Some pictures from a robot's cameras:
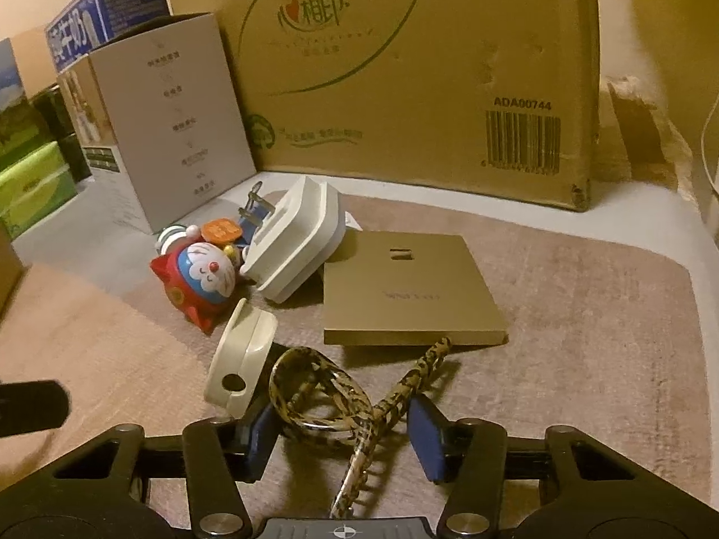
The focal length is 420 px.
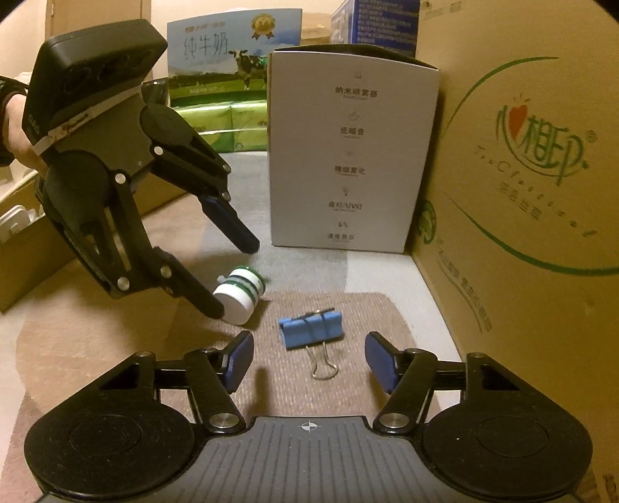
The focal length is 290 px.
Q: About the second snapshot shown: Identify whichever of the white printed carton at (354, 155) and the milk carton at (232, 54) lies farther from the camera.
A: the milk carton
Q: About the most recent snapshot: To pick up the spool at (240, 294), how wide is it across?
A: about 29 mm
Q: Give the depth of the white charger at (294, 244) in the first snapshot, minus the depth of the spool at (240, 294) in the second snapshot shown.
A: 31 mm
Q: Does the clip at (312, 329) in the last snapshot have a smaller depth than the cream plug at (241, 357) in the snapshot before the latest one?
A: no
